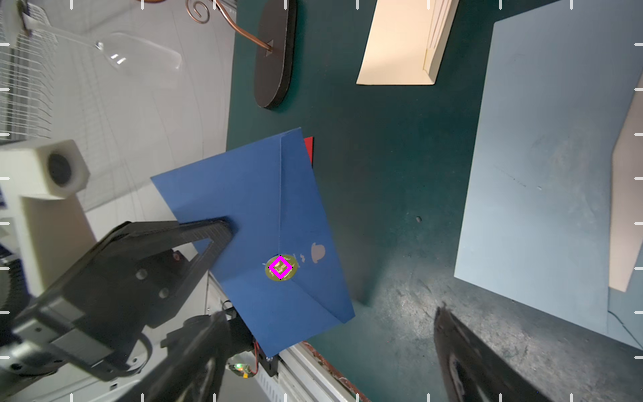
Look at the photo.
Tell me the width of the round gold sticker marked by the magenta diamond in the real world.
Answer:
around 3cm
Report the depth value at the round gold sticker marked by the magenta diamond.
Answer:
around 23cm
